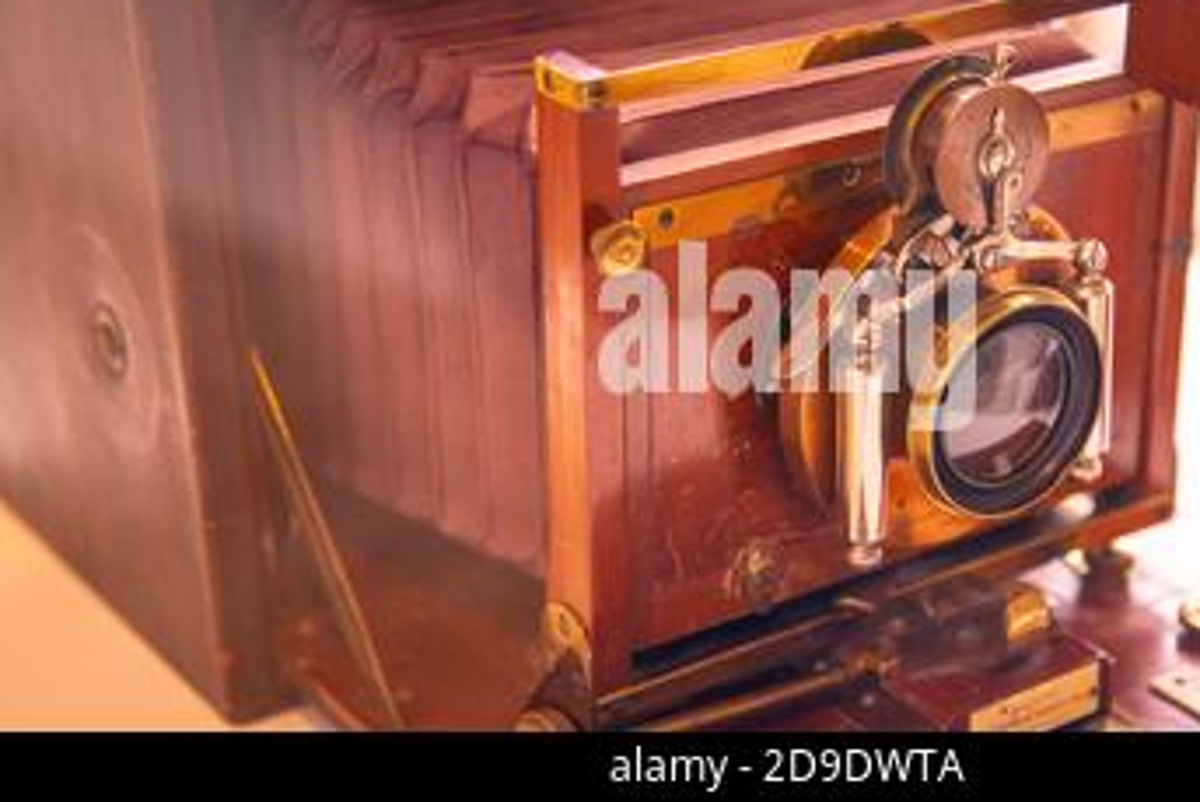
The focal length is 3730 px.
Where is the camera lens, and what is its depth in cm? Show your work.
Pixel: (1009, 411)
Endpoints: (953, 506), (1075, 309)
Span in pixels = sqrt((1075 - 953)**2 + (506 - 309)**2) = 232 px
Physical span ~ 4.6 cm
Depth = focal length * physical span / span in pixels = 3730 * 4.6 / 232 = 74.0 cm
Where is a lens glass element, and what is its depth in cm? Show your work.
Pixel: (1005, 404)
Endpoints: (963, 478), (1047, 327)
Span in pixels = sqrt((1047 - 963)**2 + (478 - 327)**2) = 173 px
Physical span ~ 3.5 cm
Depth = focal length * physical span / span in pixels = 3730 * 3.5 / 173 = 75.5 cm
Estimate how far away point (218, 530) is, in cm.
79.7
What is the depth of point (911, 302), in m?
0.720
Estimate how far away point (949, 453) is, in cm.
74.1
